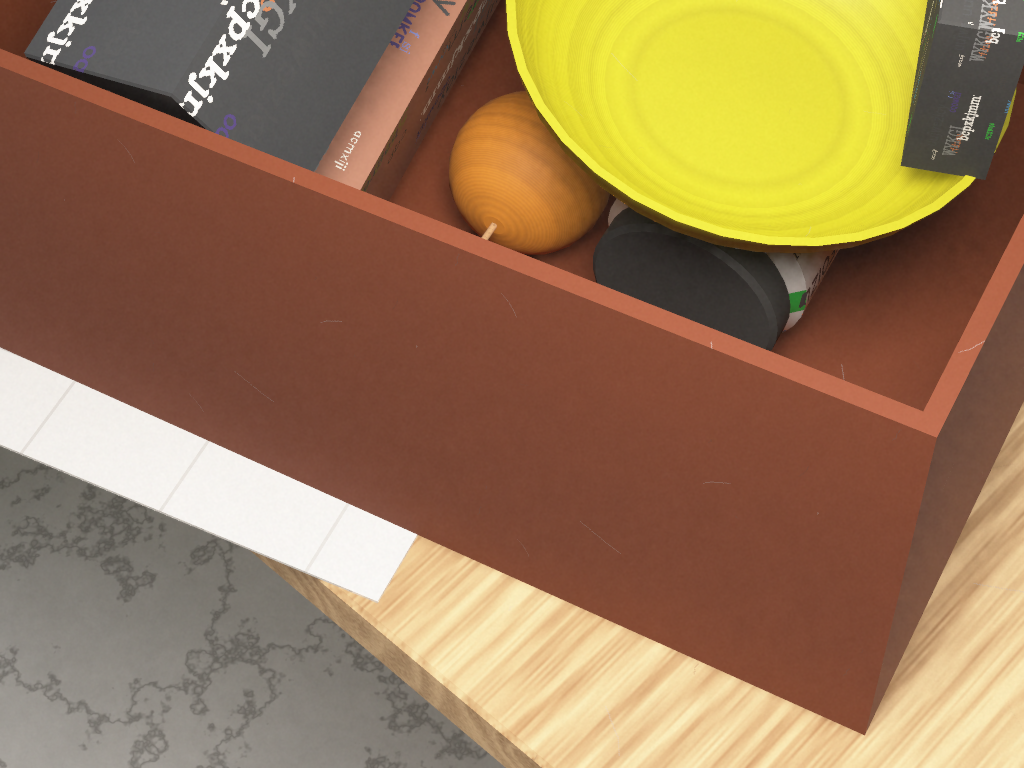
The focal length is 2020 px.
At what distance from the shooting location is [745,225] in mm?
663

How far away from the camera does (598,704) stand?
66.1cm

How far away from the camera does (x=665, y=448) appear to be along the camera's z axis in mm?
579

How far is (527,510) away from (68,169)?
180mm

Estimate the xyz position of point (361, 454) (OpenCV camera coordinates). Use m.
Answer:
(-0.050, 0.024, 0.675)

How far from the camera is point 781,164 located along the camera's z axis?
685 millimetres

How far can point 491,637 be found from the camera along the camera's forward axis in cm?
67.7

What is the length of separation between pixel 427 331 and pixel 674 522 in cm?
9.4

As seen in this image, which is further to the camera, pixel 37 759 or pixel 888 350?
pixel 37 759

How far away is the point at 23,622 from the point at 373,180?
2.707 ft

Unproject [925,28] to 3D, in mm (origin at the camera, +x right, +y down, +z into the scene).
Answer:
(134, -115, 651)

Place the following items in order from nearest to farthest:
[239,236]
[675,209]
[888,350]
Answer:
[239,236] < [675,209] < [888,350]

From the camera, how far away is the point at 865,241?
2.079 feet

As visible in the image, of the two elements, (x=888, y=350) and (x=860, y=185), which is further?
(x=888, y=350)

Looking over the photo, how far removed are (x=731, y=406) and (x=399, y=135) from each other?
215 mm

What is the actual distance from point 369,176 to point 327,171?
15mm

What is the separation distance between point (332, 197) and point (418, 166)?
0.764ft

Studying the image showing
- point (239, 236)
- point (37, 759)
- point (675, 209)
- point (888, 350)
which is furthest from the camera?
point (37, 759)

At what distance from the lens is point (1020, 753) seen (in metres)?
0.65

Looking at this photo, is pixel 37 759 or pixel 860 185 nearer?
pixel 860 185

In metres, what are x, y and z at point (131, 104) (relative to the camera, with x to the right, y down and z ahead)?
(-0.111, -0.082, 0.590)

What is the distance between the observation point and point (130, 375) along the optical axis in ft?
2.35

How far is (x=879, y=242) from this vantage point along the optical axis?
766 mm
